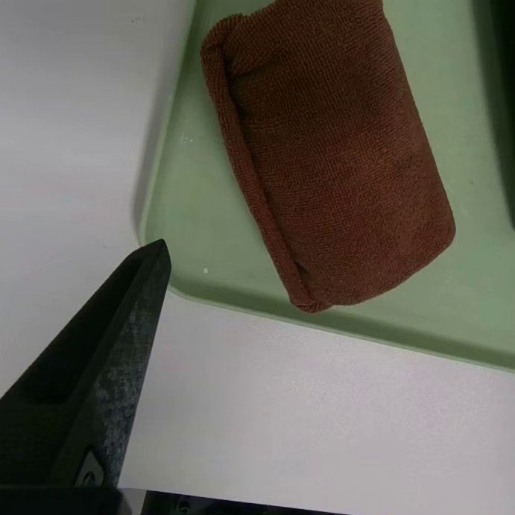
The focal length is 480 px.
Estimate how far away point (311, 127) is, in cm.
16.8
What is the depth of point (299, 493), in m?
0.315
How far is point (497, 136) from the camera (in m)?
0.245
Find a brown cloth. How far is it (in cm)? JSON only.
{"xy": [305, 75], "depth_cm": 16.1}
